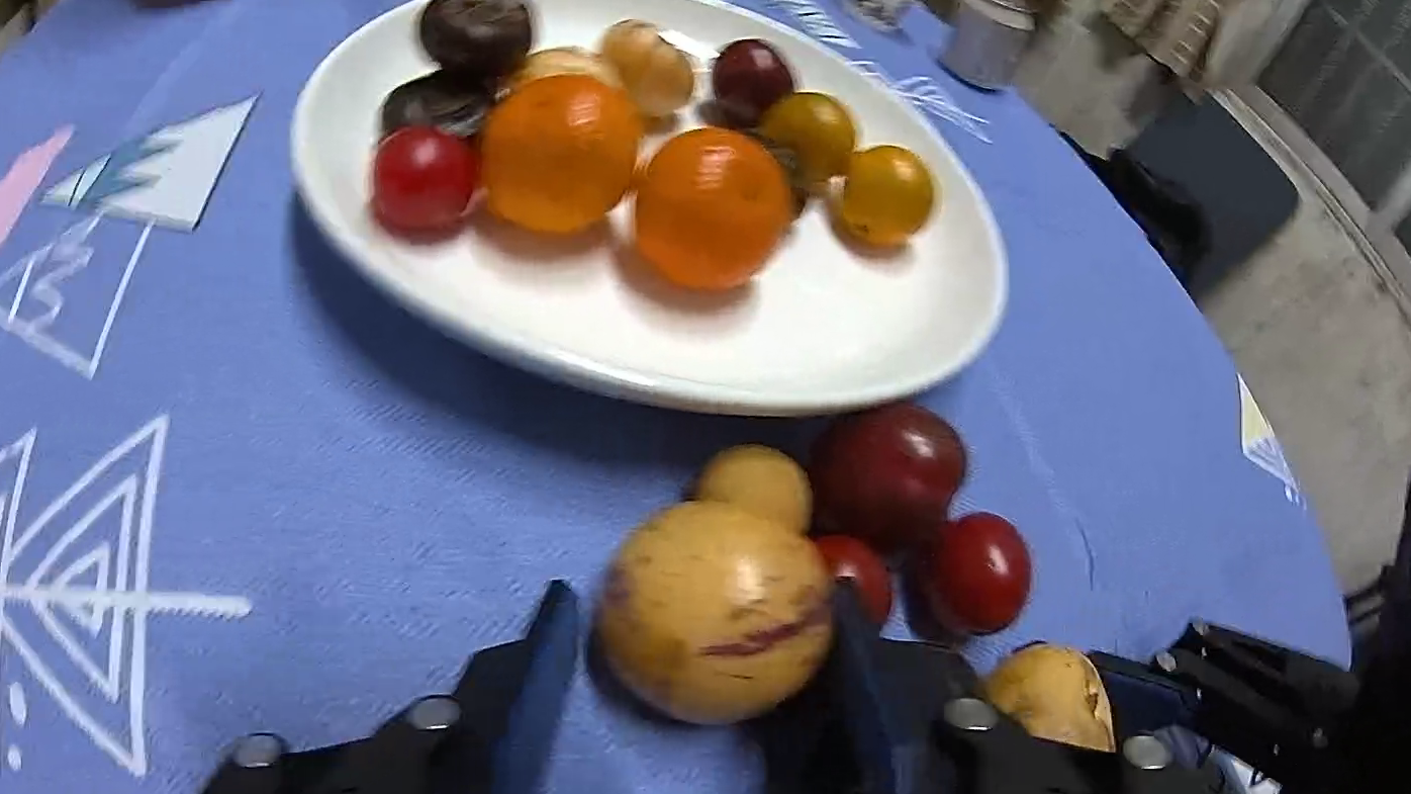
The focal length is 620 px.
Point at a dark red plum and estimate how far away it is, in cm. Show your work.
Position in the image: (888, 472)
Endpoints: (812, 448), (954, 498)
Size in the image = sqrt((954 - 812)**2 + (498 - 448)**2) = 151 px
Real size ~ 3.7 cm
Depth = focal length * real size / size in the image = 620 * 3.7 / 151 = 15.2 cm
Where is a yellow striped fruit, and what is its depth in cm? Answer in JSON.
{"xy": [713, 614], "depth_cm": 10.1}
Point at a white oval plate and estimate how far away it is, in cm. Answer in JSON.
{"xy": [804, 347], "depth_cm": 18.7}
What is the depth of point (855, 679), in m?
0.095
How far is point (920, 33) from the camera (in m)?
0.504
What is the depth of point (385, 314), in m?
0.155
